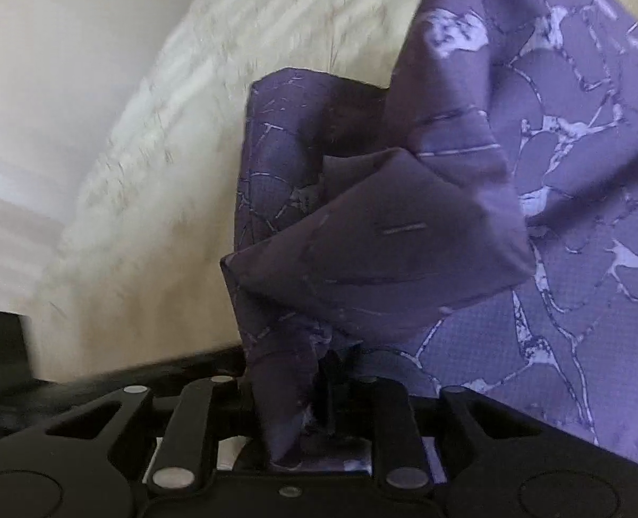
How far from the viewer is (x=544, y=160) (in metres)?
0.136

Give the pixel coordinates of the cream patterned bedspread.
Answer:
(235, 81)

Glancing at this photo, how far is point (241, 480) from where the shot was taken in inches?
2.35

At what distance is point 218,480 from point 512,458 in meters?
0.054

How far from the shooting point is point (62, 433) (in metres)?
0.068

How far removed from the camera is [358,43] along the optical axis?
269 millimetres

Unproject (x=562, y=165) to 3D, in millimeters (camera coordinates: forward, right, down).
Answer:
(135, 99, -39)

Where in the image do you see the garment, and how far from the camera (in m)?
(554, 219), 0.134 m

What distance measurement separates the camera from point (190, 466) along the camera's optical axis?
2.37 inches

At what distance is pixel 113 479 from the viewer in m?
0.052

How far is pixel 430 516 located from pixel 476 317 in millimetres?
97

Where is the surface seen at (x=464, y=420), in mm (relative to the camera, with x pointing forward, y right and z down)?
(79, 33, 35)

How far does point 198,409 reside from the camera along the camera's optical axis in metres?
0.084

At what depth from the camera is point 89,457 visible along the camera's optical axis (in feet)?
0.185

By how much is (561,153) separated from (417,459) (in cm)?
13.3
